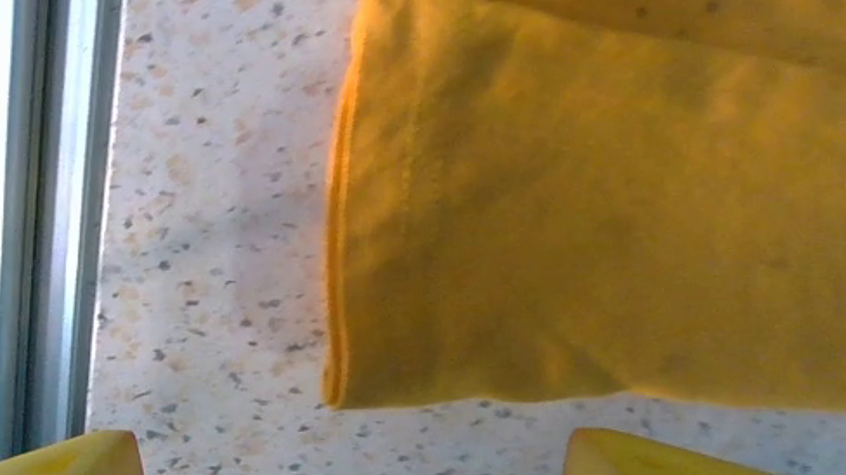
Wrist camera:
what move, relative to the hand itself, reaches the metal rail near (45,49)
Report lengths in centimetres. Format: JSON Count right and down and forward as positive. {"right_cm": -5.9, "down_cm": -4.3, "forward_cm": 6.2}
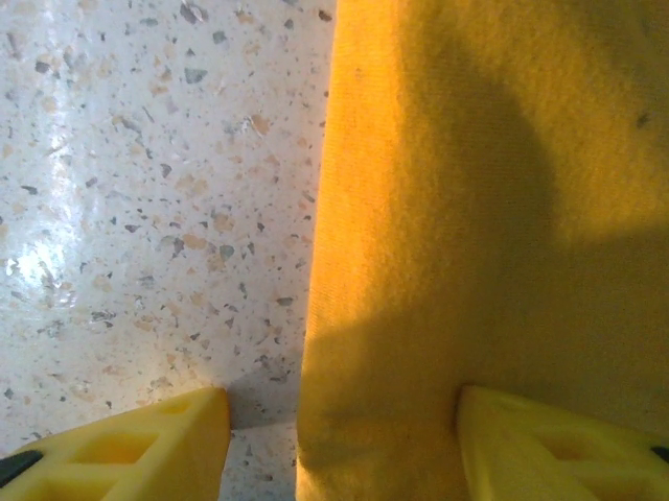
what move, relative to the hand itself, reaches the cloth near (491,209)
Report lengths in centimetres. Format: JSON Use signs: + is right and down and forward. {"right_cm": 2.8, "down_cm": -4.5, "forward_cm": 0.6}
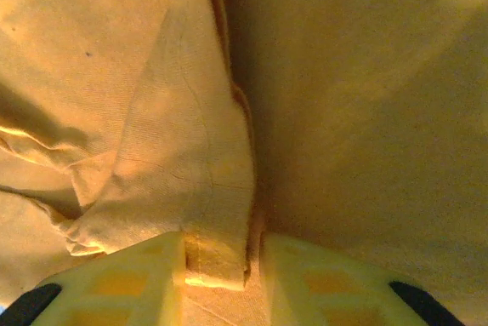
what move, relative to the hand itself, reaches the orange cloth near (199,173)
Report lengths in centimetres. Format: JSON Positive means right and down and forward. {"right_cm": -0.7, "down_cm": -1.7, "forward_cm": 1.3}
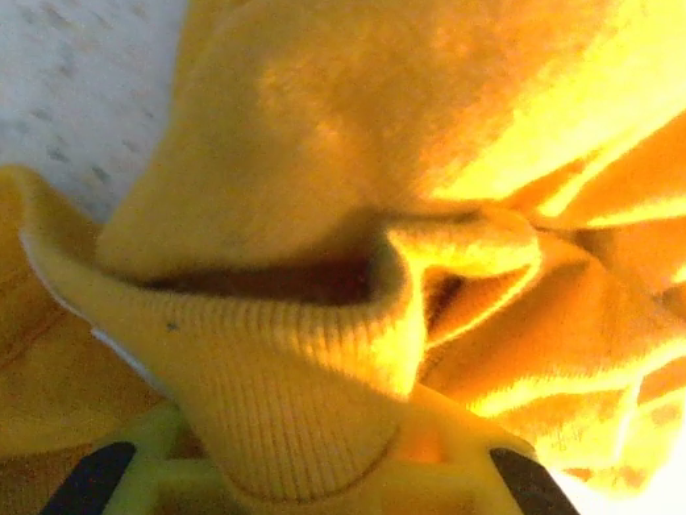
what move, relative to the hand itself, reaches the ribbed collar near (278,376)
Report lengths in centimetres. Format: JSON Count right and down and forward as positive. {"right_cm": -0.4, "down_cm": -2.9, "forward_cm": -2.5}
